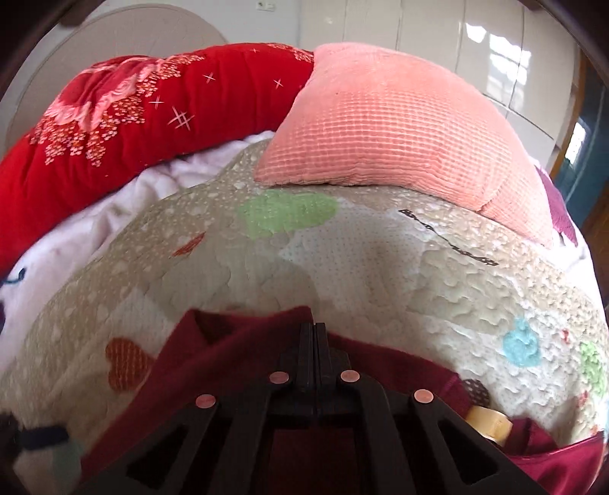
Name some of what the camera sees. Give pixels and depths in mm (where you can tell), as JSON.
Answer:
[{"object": "red floral duvet", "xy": [126, 114]}, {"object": "pink ribbed pillow", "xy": [396, 133], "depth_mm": 190}, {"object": "yellowish tape roll", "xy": [487, 423]}]

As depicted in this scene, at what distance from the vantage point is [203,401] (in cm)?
5.9

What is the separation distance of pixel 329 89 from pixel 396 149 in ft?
0.29

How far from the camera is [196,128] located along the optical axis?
0.27 meters

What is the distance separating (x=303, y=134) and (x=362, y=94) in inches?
2.84

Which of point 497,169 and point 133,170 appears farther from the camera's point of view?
point 133,170

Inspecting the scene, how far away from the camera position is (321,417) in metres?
0.06

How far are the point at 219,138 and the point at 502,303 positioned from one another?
1.295 ft

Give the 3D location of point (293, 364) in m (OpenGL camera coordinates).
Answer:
(-0.004, -0.033, -0.081)

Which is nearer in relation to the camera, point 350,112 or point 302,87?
point 350,112

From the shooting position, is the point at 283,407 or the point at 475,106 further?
the point at 475,106

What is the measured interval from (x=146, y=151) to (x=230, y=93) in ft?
0.48

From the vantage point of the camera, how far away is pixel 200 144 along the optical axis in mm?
299

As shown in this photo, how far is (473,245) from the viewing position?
139 mm

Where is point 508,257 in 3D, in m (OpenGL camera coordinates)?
(0.156, 0.011, -0.133)

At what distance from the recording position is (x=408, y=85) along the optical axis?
0.16 m

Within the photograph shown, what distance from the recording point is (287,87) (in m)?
0.30

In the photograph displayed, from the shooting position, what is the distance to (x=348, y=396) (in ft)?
0.21
